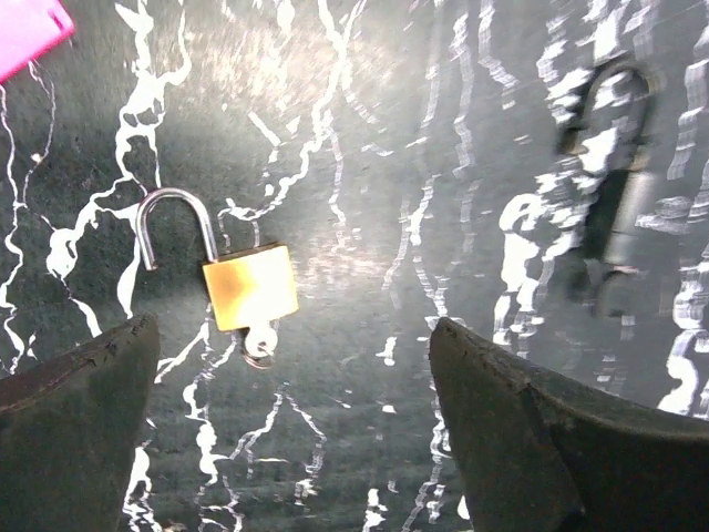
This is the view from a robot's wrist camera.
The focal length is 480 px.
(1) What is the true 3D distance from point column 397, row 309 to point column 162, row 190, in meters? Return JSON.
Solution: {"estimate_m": 0.127}
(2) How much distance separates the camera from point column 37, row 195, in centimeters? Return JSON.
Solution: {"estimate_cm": 17.3}
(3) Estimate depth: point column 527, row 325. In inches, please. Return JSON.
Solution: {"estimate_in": 11.1}
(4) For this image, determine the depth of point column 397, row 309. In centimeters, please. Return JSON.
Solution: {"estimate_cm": 24.7}
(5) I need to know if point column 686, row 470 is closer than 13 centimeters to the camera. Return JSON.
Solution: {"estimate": true}
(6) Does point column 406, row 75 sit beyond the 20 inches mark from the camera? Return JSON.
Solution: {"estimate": false}
